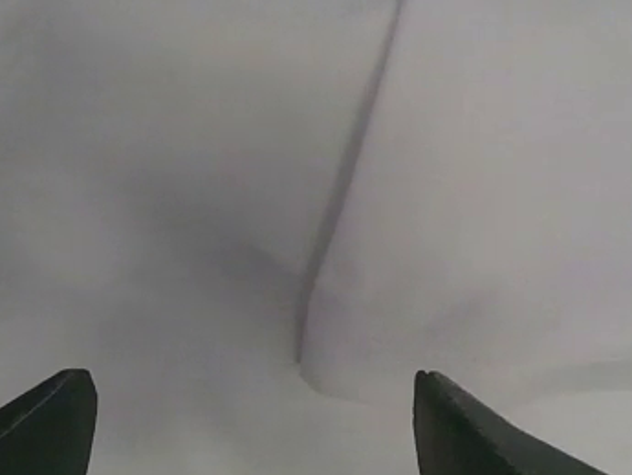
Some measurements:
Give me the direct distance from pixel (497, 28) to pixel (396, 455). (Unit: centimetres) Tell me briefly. Straight-line distance, pixel (497, 28) to pixel (396, 455): 11.8 cm.
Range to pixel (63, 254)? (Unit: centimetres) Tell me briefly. From the lens, pixel (63, 254) is about 17.3 cm away.
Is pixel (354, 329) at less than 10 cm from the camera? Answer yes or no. no
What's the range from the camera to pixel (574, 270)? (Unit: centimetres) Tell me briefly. Pixel (574, 270) sits 19.5 cm from the camera.
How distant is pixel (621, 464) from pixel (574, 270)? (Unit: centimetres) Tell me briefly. The Euclidean distance from pixel (574, 270) to pixel (621, 464) measures 6.8 cm.
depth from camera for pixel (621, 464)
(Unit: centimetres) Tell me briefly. The camera depth at pixel (621, 464) is 21.6 cm.
